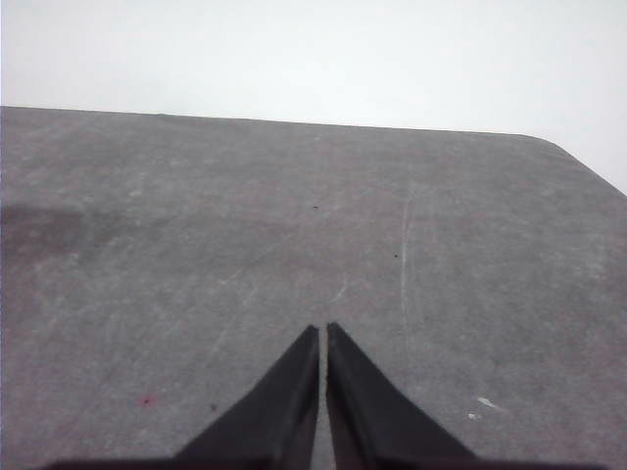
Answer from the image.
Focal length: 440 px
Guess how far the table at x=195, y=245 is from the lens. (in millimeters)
381 mm.
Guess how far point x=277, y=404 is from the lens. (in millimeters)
82 mm.
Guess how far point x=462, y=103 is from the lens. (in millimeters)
685 mm.
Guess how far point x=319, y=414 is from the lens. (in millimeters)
245 mm.
